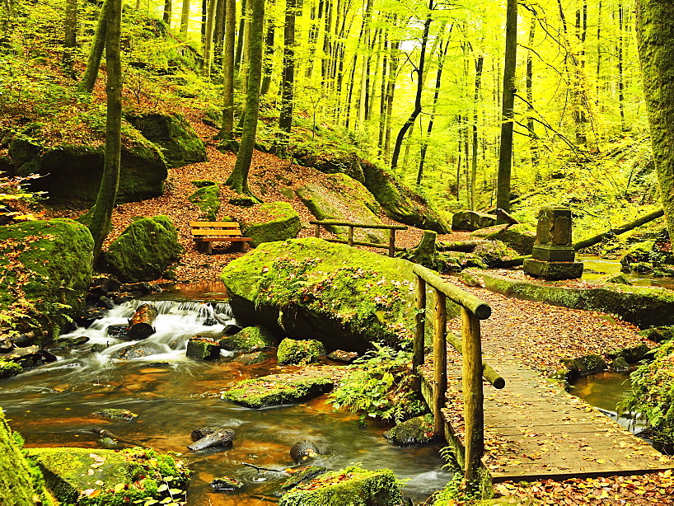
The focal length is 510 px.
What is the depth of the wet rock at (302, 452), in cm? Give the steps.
Edge pixels: (291, 457), (315, 444)
Physical span ≈ 30.7 cm
Span in the image = sqrt((315 - 291)^2 + (457 - 444)^2) = 27 px
Distance from the camera = focal length * physical span / span in the image = 510 * 30.7 / 27 = 579.9 cm
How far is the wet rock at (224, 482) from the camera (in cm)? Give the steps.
Edge pixels: (209, 484), (242, 483)
Physical span ≈ 32.2 cm
Span in the image = sqrt((242 - 209)^2 + (484 - 483)^2) = 33 px
Distance from the camera = focal length * physical span / span in the image = 510 * 32.2 / 33 = 497.6 cm
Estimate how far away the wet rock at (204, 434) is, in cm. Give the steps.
Edge pixels: (191, 438), (214, 428)
Physical span ≈ 30.1 cm
Span in the image = sqrt((214 - 191)^2 + (438 - 428)^2) = 25 px
Distance from the camera = focal length * physical span / span in the image = 510 * 30.1 / 25 = 614.0 cm
